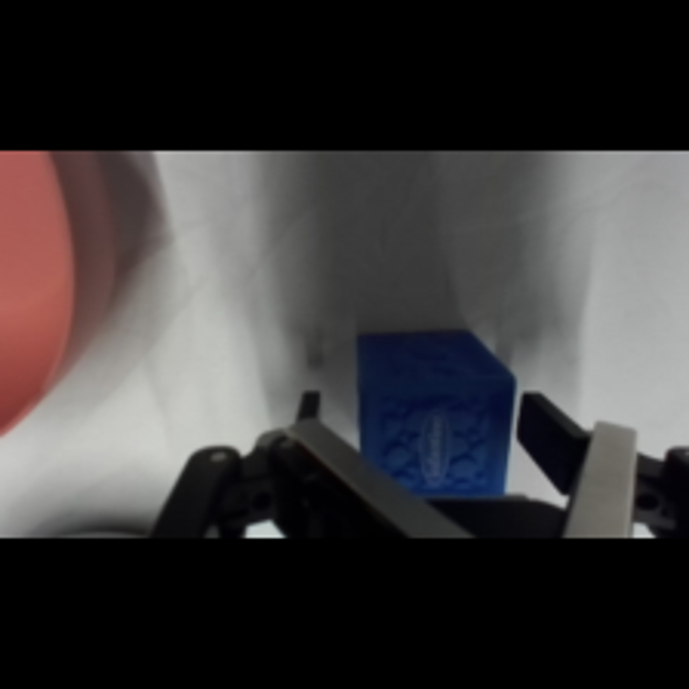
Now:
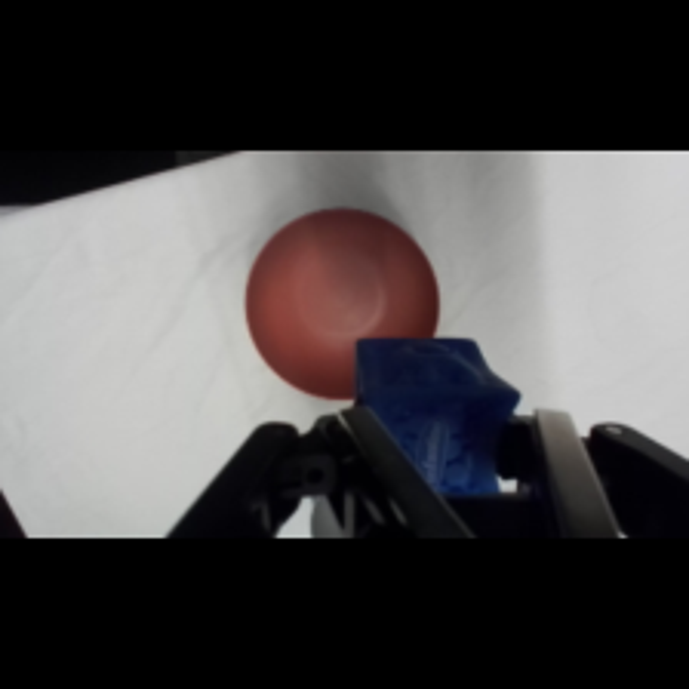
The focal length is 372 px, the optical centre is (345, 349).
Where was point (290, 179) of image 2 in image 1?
out of view
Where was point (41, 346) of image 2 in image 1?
out of view
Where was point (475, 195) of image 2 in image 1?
out of view
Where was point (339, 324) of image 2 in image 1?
out of view
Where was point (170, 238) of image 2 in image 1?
out of view
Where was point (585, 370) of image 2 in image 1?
hidden
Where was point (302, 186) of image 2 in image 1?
out of view
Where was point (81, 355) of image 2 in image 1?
out of view
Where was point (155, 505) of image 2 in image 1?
out of view
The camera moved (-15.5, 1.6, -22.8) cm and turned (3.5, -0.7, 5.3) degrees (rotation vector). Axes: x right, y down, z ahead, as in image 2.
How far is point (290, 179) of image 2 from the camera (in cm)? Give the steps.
Match in image 1: out of view, so can't triangulate
Depth ≈ 35.5 cm
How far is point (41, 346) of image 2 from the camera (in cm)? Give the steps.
Match in image 1: out of view, so can't triangulate
Depth ≈ 39.7 cm
